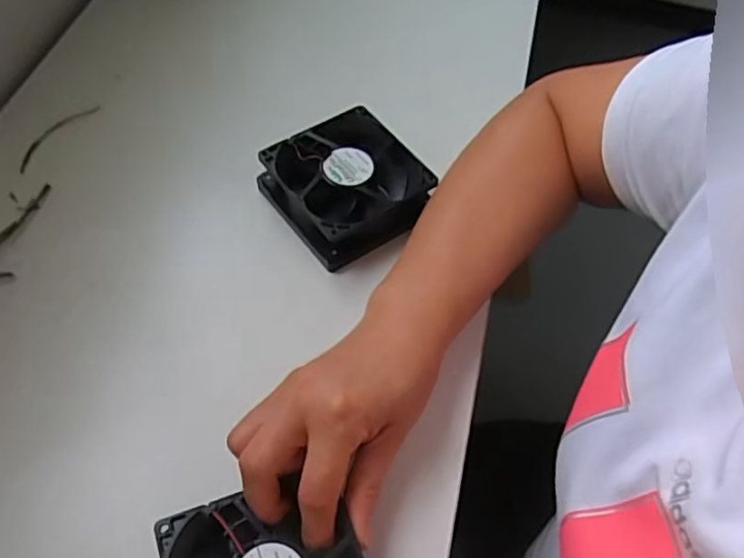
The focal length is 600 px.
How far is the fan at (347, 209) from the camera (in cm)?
43.1
